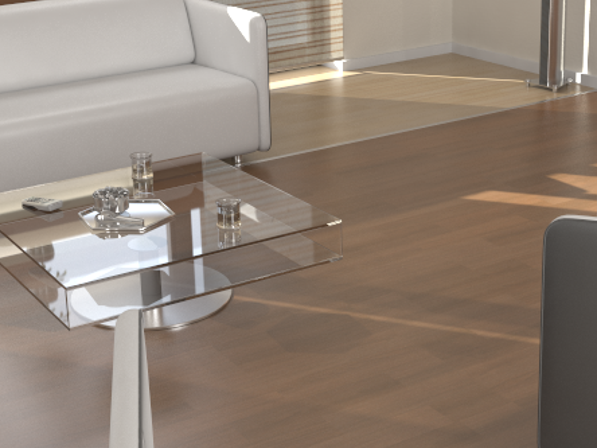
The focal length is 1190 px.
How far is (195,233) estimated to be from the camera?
11.8ft

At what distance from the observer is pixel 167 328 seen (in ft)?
12.0

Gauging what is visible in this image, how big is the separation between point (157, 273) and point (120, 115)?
1544 millimetres

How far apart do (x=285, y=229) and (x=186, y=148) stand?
1472 mm

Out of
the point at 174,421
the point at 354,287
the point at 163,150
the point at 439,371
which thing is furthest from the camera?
the point at 163,150

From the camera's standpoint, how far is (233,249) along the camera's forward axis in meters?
3.48

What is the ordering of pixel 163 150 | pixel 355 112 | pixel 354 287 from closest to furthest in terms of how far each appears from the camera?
pixel 354 287 → pixel 163 150 → pixel 355 112

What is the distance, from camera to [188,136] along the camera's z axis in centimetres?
495

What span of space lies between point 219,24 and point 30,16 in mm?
835

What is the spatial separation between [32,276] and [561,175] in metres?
2.35

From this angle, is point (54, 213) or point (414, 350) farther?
point (54, 213)

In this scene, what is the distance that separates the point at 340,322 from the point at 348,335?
0.10 meters

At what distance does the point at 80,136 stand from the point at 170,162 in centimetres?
59

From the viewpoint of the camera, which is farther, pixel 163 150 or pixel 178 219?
pixel 163 150

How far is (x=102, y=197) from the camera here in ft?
12.2

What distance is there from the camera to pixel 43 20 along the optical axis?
5.13m

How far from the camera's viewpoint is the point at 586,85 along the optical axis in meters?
6.36

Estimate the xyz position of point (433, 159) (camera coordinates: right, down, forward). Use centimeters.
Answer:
(59, -28, 522)

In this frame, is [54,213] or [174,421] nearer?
[174,421]

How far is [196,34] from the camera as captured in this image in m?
5.46

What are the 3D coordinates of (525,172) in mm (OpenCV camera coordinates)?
(940, -215, 5010)

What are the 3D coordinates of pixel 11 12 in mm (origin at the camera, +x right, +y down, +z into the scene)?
(-1250, -917, 5089)

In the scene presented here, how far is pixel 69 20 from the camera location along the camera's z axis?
5.19 m
